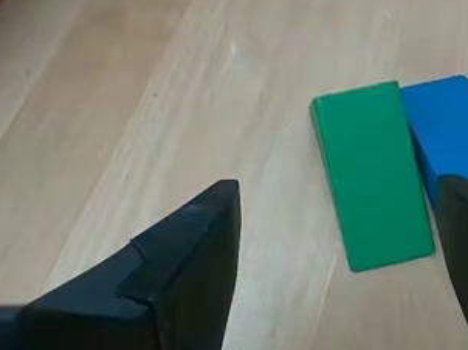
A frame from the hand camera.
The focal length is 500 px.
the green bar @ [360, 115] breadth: 30 mm
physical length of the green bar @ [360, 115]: 60 mm
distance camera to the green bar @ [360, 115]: 173 mm
